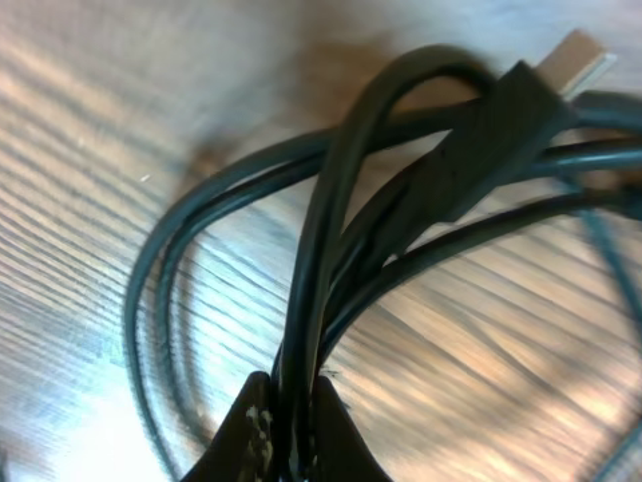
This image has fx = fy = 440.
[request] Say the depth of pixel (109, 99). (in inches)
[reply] 4.1 inches
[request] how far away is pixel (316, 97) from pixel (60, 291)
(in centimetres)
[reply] 9.7 centimetres
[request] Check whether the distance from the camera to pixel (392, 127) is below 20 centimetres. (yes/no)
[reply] yes
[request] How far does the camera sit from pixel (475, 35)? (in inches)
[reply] 3.9 inches
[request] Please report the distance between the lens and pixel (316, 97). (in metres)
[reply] 0.104 metres
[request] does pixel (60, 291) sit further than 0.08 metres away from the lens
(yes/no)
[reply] yes
